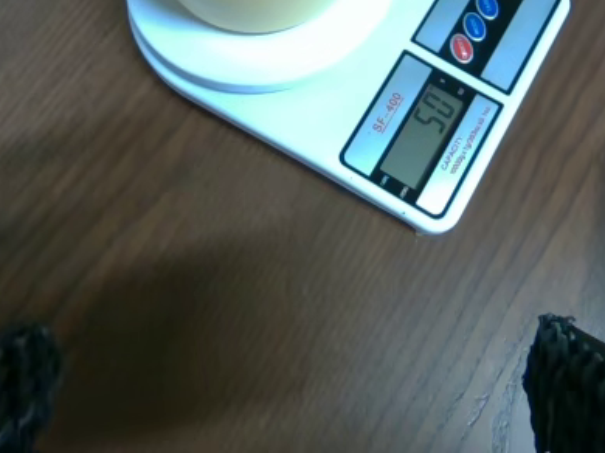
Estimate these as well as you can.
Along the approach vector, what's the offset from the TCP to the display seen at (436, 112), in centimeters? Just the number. 16.1
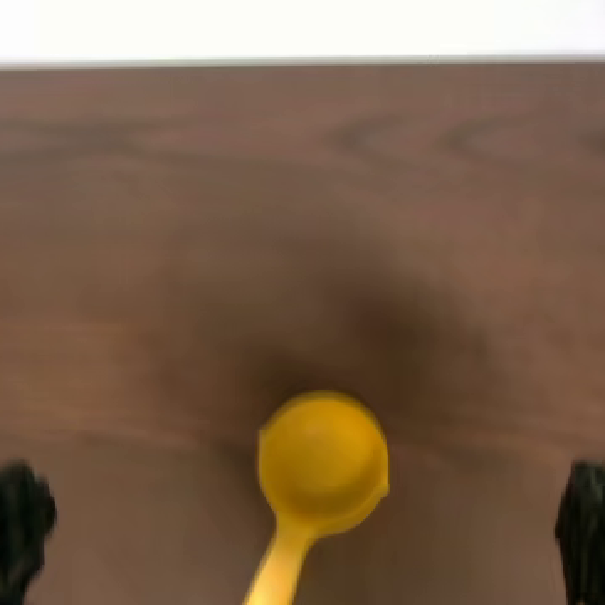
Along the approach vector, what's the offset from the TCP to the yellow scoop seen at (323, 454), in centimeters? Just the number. 14.8
